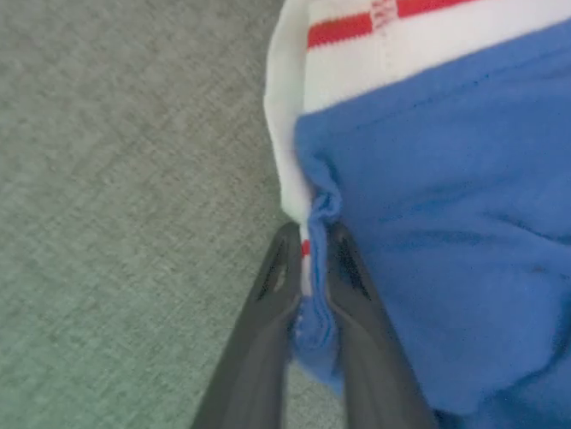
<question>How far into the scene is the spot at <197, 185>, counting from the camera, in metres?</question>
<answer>0.101 m.</answer>
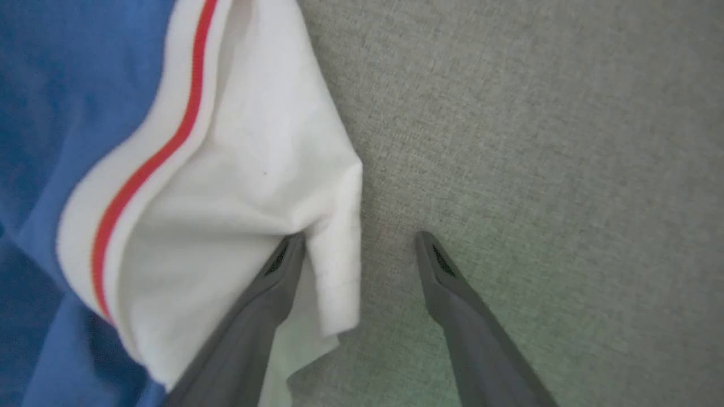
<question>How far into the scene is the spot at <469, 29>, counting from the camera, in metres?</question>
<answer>0.102 m.</answer>
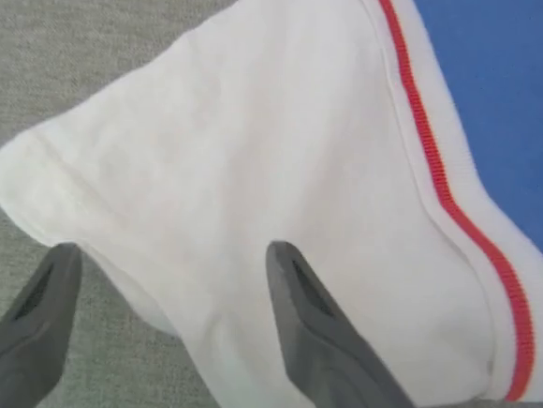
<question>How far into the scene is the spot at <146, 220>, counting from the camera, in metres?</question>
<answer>0.115 m.</answer>
